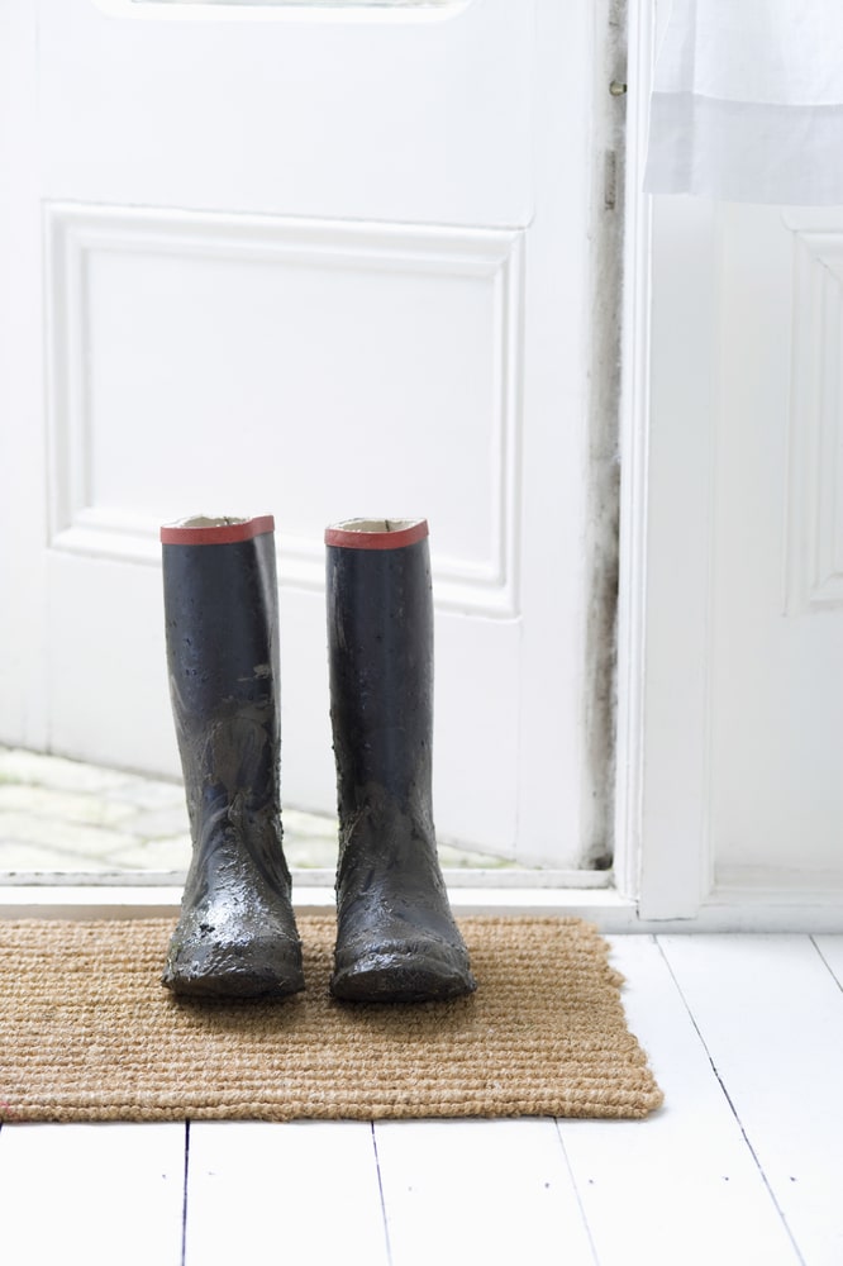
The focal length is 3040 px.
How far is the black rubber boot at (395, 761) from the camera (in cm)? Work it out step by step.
Edges: (395, 521), (404, 1003)
True span ~ 38.2 cm
Span in the image = sqrt((404 - 395)**2 + (1003 - 521)**2) = 482 px
Distance from the camera = focal length * true span / span in the image = 3040 * 38.2 / 482 = 240.9 cm
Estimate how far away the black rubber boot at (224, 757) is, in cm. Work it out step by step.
Edges: (231, 517), (234, 1000)
True span ~ 38.2 cm
Span in the image = sqrt((234 - 231)**2 + (1000 - 517)**2) = 483 px
Distance from the camera = focal length * true span / span in the image = 3040 * 38.2 / 483 = 240.4 cm
